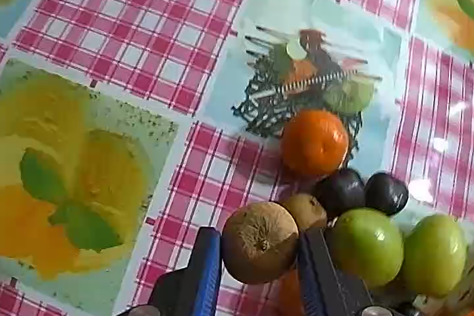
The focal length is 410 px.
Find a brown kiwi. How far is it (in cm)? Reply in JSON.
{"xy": [261, 250], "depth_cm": 11.3}
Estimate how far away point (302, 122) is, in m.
0.206
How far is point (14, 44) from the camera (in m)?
0.206
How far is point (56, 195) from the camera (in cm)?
19.1
